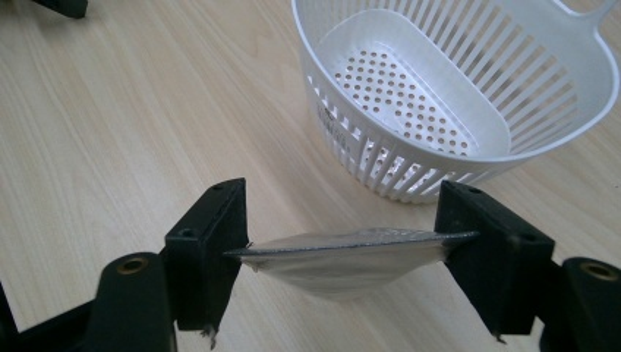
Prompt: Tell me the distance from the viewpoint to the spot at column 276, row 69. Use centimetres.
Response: approximately 26.2 centimetres

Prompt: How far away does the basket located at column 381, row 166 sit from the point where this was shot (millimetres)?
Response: approximately 172 millimetres

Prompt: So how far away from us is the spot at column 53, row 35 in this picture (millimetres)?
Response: approximately 278 millimetres

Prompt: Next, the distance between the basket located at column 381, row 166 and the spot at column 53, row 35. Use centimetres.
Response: approximately 30.9 centimetres

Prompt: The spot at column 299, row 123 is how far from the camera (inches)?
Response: approximately 9.7 inches

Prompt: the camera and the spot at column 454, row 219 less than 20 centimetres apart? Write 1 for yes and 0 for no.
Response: 1

